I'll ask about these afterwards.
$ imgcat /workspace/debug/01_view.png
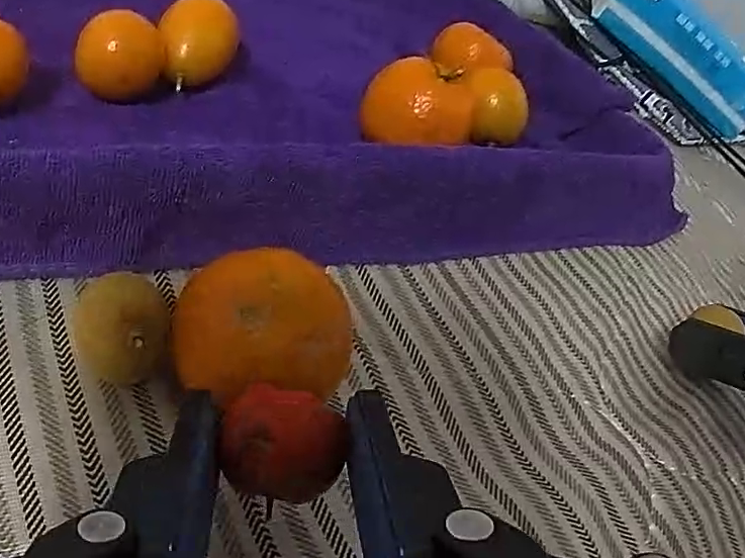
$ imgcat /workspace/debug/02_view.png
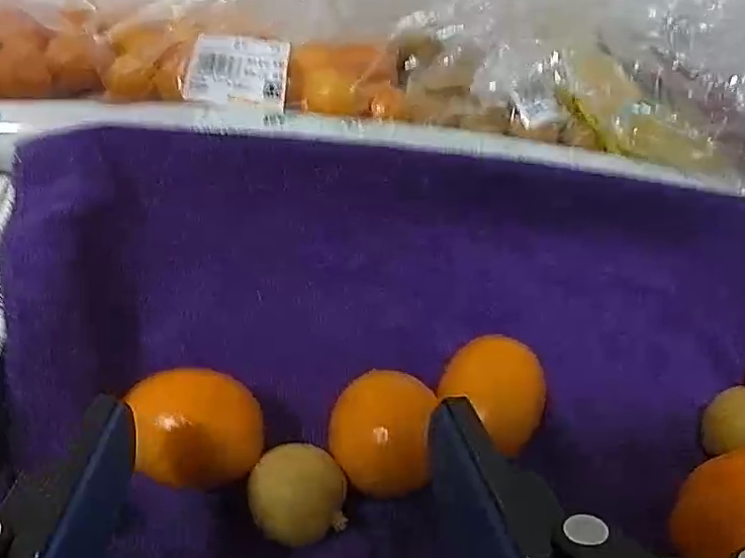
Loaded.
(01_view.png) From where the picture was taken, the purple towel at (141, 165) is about 15 centimeters away.
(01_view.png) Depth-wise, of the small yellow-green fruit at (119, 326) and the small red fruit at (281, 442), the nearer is the small red fruit.
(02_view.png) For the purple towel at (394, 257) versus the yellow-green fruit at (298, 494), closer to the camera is the yellow-green fruit.
